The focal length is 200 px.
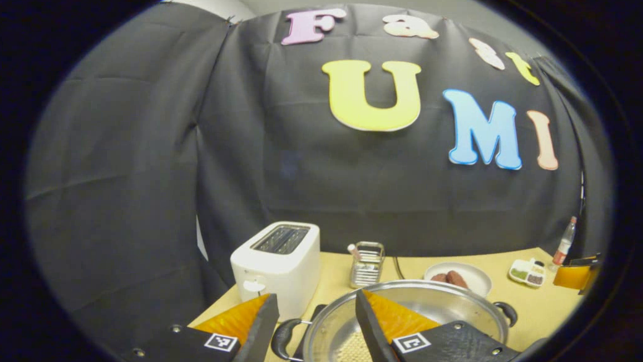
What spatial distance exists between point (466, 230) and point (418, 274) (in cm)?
30.3

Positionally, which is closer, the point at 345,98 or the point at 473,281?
the point at 473,281

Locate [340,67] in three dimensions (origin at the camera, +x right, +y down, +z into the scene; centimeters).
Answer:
(6.6, -45.8, 58.8)

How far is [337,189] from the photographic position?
2.145 feet

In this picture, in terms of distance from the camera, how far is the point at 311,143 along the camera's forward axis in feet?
2.105

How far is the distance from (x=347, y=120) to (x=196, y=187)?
618mm

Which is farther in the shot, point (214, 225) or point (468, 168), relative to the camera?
point (214, 225)

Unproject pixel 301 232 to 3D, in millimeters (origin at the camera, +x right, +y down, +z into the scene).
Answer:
(-45, 130, 427)

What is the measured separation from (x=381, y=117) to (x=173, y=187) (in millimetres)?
752

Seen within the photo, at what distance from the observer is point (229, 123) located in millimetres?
661

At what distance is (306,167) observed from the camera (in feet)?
2.160

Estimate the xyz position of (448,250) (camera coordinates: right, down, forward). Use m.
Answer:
(0.492, 0.290, 0.601)

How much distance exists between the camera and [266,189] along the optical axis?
698mm

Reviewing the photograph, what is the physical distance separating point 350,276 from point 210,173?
63.9cm

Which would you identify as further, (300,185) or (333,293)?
(300,185)

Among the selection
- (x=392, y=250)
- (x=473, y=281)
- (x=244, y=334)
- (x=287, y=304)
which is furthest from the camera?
(x=392, y=250)

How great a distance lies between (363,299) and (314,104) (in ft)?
2.094

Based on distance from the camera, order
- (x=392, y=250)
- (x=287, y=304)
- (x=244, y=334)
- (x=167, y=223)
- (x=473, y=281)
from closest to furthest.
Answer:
(x=244, y=334), (x=287, y=304), (x=473, y=281), (x=167, y=223), (x=392, y=250)

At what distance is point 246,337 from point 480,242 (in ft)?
2.807

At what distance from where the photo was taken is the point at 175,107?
54.7 centimetres

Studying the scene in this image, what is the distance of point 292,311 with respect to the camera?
0.295 m

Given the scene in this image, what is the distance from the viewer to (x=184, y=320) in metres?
0.429

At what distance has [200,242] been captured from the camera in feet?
2.277
